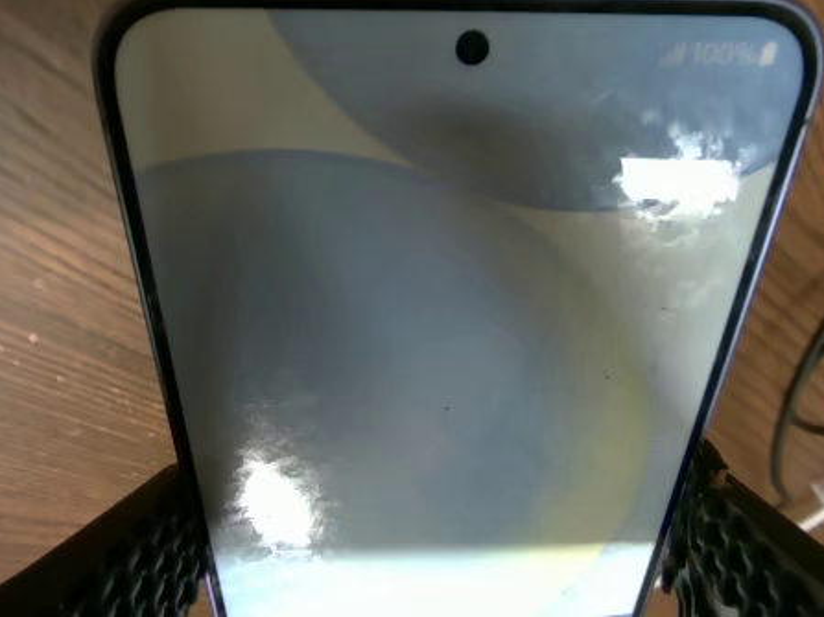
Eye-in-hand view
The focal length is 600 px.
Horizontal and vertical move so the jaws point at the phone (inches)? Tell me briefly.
0.2 inches right and 1.6 inches up, then it's aligned.
